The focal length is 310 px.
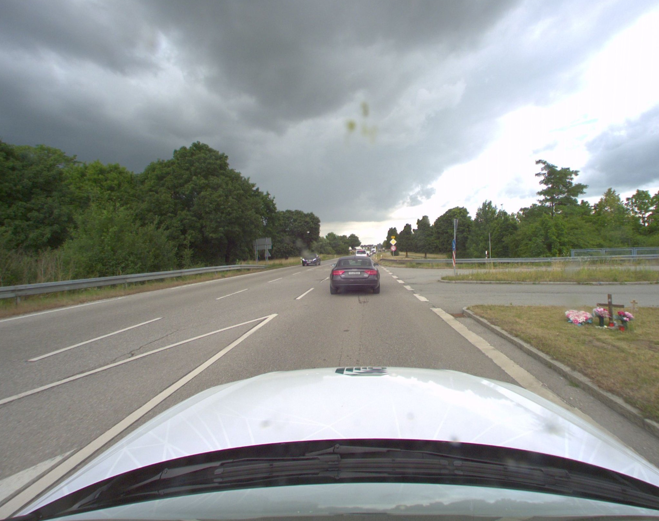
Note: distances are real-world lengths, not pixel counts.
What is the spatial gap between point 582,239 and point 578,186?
6.79m

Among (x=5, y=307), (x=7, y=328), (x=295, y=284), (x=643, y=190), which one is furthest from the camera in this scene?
(x=643, y=190)

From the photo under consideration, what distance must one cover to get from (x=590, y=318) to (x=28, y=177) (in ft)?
103

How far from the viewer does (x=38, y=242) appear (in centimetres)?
2187

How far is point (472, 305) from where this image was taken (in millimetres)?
7651

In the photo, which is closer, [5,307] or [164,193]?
[5,307]

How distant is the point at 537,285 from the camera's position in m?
12.4

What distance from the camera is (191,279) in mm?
18564

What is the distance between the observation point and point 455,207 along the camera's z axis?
54045mm

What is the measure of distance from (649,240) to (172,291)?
45.7 metres

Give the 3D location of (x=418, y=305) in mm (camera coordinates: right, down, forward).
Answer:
(2485, 1237, 8576)

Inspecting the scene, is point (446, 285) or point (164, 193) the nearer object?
point (446, 285)

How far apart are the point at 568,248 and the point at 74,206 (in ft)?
142

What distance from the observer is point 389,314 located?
7624mm

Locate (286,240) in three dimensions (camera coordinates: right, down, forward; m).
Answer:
(-7.84, -3.90, 60.43)

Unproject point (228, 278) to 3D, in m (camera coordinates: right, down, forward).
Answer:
(-6.37, 1.09, 20.80)

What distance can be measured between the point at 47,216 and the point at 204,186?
10174mm

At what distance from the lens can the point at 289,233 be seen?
2408 inches

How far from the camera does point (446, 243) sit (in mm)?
55805

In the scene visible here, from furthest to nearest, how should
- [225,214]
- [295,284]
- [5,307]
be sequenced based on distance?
[225,214] > [295,284] > [5,307]

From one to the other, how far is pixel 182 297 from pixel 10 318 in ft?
13.9

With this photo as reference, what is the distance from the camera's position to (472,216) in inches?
2020

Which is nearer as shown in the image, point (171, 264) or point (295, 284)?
point (295, 284)
